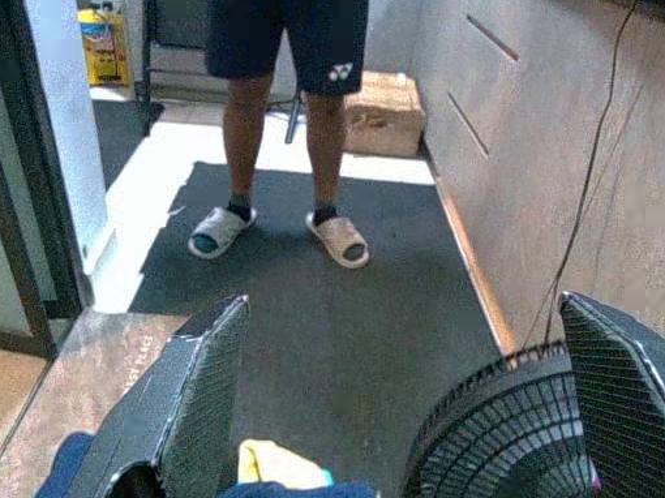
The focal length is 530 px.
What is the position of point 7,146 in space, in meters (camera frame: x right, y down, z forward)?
(-0.547, -0.172, 0.896)

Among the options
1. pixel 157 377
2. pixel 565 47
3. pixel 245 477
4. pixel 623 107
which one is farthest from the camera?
pixel 565 47

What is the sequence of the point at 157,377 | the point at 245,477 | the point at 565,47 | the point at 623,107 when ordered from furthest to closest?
the point at 565,47, the point at 623,107, the point at 245,477, the point at 157,377

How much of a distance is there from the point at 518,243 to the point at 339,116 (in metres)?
0.521

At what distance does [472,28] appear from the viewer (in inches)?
60.30

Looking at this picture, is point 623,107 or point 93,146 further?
point 93,146

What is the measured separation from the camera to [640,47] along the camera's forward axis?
2.632 feet

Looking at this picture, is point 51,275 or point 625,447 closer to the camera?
point 625,447

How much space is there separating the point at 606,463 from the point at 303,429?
94.5 cm

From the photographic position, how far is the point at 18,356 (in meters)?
1.060

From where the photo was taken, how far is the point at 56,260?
1064 mm

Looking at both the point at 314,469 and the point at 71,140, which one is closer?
the point at 314,469

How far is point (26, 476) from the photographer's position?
87.2cm

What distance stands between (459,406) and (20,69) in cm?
85.9

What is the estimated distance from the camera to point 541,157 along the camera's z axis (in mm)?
1100

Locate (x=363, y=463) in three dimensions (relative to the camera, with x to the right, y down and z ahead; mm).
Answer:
(55, 382, 944)

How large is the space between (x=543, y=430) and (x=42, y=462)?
2.724 feet

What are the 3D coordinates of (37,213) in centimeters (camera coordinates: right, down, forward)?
(-55.4, -6.7, 100.1)

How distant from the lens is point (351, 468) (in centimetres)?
93.2

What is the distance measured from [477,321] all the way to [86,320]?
35.23 inches

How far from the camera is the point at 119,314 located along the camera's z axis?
116.4 centimetres

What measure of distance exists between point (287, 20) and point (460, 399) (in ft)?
3.058

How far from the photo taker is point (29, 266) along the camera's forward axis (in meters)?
0.955
